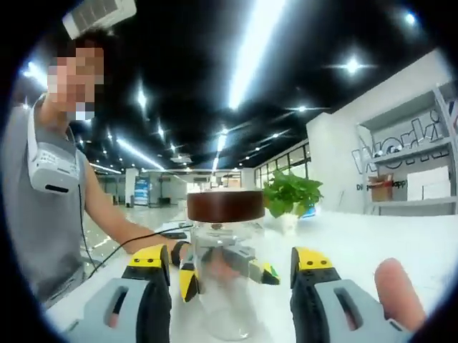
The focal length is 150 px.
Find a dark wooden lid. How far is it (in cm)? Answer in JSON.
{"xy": [226, 206], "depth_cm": 11.7}
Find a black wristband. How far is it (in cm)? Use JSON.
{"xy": [175, 251], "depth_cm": 29.7}
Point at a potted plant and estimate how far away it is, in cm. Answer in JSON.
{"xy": [291, 194], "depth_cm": 65.9}
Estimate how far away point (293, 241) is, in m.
0.482
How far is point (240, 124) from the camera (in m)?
3.678
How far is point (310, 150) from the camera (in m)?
3.188
